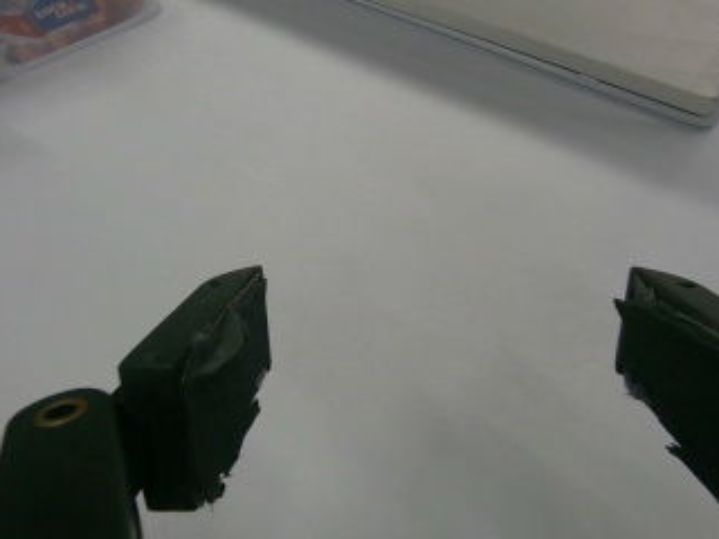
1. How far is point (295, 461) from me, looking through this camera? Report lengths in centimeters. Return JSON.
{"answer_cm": 16.2}
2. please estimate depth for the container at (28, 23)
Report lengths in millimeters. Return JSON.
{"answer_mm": 296}
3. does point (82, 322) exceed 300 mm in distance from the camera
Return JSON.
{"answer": false}
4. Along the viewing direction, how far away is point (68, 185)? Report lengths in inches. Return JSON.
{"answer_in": 9.9}
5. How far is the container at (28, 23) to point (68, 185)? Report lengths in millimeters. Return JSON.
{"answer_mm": 120}
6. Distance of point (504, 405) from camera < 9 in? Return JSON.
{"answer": true}
